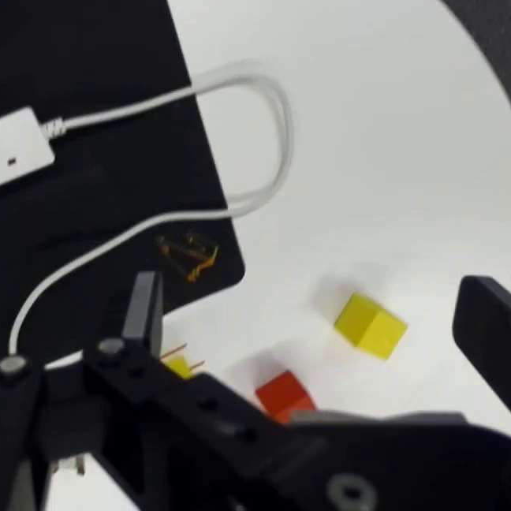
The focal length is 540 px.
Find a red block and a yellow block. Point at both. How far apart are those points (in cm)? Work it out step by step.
Red block: pixel (284, 397), depth ≈ 59.6 cm
Yellow block: pixel (368, 324), depth ≈ 58.3 cm
Offset across the image ≈ 12.2 cm
Depth offset = 59.6 − 58.3 = 1.3 cm
Straight-line distance = √(offset across the image² + depth offset²) = √(12.2² + 1.3²) = 12.3 cm
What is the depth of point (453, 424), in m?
0.090
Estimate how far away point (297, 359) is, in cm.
62.7
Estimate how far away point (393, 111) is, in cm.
57.1
